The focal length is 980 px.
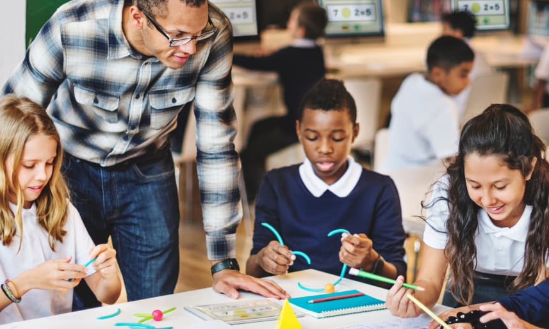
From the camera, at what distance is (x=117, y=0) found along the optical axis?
239 centimetres

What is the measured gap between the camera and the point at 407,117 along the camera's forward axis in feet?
13.5

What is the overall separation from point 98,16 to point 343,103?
0.77 meters

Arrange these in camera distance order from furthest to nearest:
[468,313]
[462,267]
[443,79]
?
[443,79] → [462,267] → [468,313]

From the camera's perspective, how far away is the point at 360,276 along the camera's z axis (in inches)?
103

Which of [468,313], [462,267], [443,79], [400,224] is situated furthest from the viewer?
[443,79]

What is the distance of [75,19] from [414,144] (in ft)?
6.83

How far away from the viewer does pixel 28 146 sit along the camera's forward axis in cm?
222

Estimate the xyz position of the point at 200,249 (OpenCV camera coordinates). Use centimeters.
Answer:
(-35, 40, 458)

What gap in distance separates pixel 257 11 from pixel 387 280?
292 cm

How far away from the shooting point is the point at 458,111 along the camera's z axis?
16.2ft

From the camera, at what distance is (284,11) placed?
24.4 feet

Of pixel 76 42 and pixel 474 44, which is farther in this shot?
pixel 474 44

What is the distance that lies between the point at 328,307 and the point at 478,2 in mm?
3625

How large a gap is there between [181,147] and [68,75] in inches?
93.4

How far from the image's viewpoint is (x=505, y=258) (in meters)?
2.34

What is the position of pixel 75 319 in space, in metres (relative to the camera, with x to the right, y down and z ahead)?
(-0.41, 0.32, 2.01)

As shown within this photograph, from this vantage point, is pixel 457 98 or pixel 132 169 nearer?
pixel 132 169

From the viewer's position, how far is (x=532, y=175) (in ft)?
7.50

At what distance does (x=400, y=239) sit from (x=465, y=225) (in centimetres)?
46

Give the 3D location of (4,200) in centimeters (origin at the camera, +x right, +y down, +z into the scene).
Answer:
(-60, 8, 222)

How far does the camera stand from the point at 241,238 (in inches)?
189

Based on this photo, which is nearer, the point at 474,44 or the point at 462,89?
the point at 462,89
